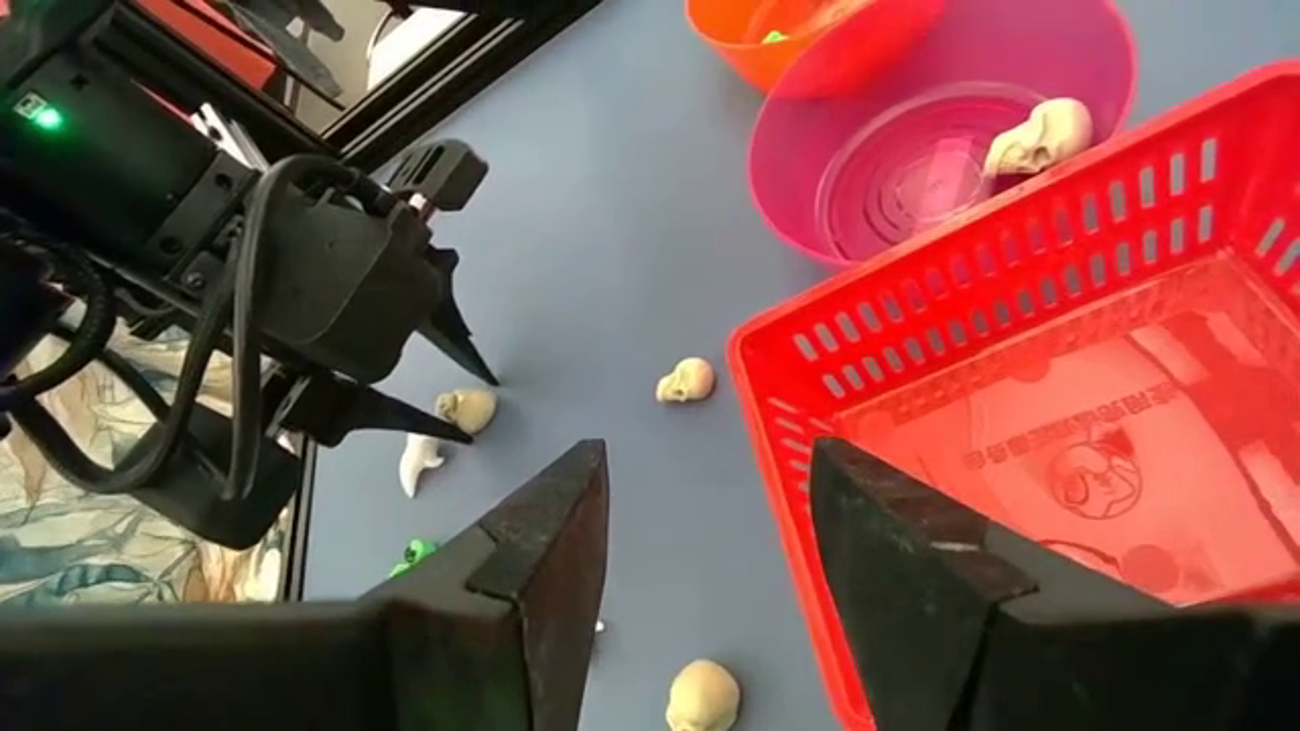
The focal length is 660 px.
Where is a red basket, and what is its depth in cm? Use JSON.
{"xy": [1049, 356], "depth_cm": 20.4}
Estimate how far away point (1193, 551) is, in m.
0.168
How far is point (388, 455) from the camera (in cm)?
36.4
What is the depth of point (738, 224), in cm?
29.7
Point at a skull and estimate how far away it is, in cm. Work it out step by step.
Location: (705, 689)
Endpoints: (671, 695), (740, 695)
Size in pixels = 740 − 671 = 69 px
Actual size ≈ 2.2 cm
Distance = focal length × actual size / size in pixels = 660 × 2.2 / 69 = 21.0 cm
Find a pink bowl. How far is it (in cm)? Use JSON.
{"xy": [868, 151], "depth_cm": 27.1}
